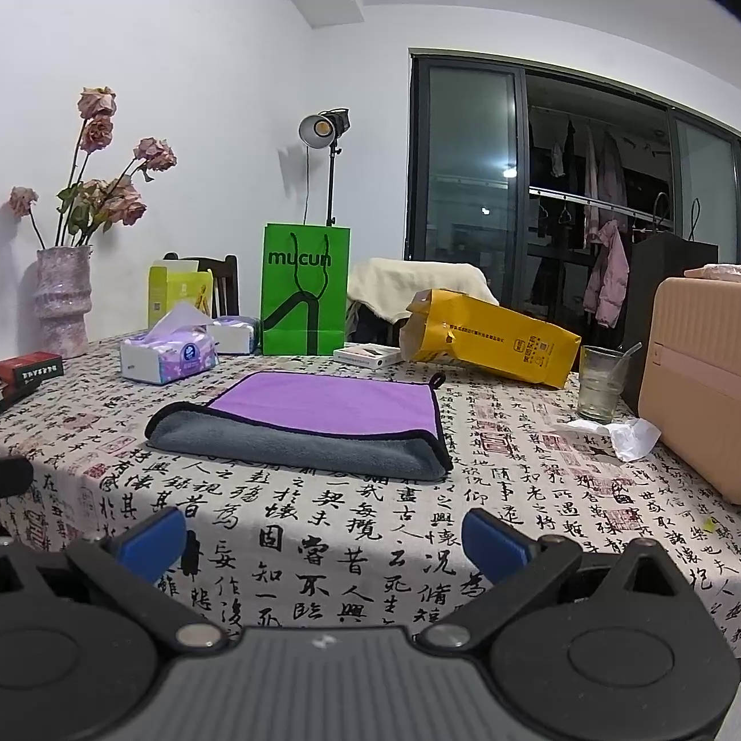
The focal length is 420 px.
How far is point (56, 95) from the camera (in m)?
0.620
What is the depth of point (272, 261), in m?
0.812
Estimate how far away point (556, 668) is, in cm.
4.3
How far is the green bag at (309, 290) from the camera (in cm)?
87.0
